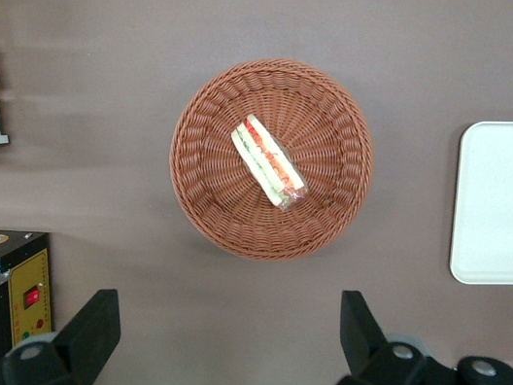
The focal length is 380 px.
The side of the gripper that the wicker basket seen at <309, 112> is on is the right.
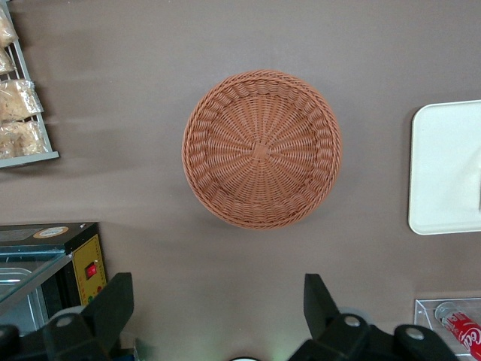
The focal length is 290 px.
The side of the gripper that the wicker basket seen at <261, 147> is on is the right.
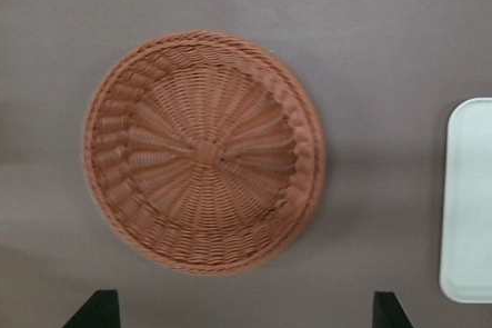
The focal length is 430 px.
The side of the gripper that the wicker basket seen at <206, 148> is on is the left.
